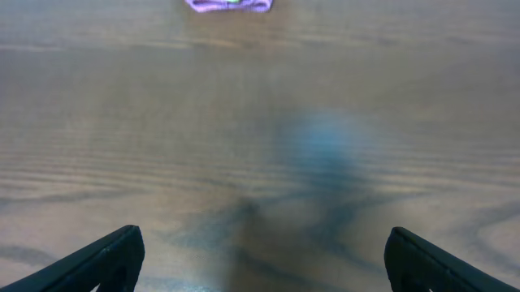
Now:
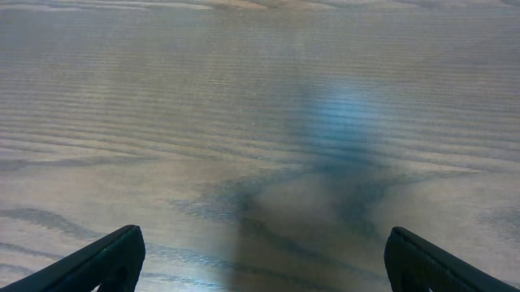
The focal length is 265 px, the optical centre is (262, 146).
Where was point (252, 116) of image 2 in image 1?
[230, 147]
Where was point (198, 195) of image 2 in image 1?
[181, 224]
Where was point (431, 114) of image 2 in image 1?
[392, 140]
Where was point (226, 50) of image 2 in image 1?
[205, 85]
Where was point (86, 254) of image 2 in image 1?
on the gripper
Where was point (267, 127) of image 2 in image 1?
[245, 157]
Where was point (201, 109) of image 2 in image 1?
[183, 142]
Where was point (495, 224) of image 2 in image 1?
[451, 238]
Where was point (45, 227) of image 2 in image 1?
[28, 265]
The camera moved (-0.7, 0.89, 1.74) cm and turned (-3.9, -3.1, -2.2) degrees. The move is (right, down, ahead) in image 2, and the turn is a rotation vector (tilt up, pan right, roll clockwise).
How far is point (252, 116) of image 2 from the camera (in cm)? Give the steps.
Match in image 1: (230, 147)
Lens distortion: small
With the camera's turn undone = (230, 147) rotated by (3.9, 3.1, 2.2) degrees = (245, 128)
Shift in y = 128 − 116 = 12 px
Pixels from centre = 128 − 146 = -18 px
Depth = (focal length × move down − pixels from centre × move ahead) ÷ shift = (265 × 0.89 − (-18) × 1.74) ÷ 12 = (235.85 − (-31.32)) ÷ 12 = 267.17 ÷ 12 = 22.3 cm
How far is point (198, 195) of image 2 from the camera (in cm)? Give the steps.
Match in image 1: (181, 224)
Lens distortion: small
With the camera's turn undone = (181, 224) rotated by (3.9, 3.1, 2.2) degrees = (195, 201)
Shift in y = 201 − 195 = 6 px, too small to triangulate
Estimated depth ≈ 20.1 cm
